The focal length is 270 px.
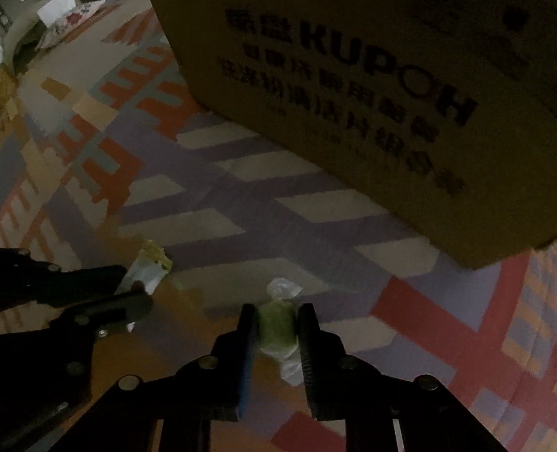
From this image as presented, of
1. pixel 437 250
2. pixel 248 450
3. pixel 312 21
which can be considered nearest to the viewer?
pixel 312 21

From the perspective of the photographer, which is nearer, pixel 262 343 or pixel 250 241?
pixel 262 343

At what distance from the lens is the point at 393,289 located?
13.1cm

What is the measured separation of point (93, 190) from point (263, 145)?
0.14 m

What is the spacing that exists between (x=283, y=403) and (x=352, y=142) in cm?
13.3

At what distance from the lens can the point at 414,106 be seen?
0.08 metres

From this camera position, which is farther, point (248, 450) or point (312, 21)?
point (248, 450)

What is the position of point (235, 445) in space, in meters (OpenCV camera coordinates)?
(-0.023, 0.117, 0.106)

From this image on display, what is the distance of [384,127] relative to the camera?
94 millimetres

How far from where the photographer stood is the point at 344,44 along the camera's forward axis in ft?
0.24

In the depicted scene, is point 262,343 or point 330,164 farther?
point 330,164

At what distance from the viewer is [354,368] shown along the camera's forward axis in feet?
0.24

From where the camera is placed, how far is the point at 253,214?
0.15 m

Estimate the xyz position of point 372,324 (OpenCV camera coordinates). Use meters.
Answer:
(0.049, 0.050, 0.125)

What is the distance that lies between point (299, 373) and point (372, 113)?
0.12 meters

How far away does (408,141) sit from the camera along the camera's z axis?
9.2 cm

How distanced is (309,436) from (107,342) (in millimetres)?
132

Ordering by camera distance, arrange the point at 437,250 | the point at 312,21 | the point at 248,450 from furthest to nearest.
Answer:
1. the point at 437,250
2. the point at 248,450
3. the point at 312,21

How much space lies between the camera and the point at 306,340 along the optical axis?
0.09 meters

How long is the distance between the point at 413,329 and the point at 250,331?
0.288 ft

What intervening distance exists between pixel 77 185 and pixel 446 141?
0.826ft

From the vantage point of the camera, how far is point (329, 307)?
0.429ft

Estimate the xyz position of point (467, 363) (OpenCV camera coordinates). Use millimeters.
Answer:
(109, 77, 109)
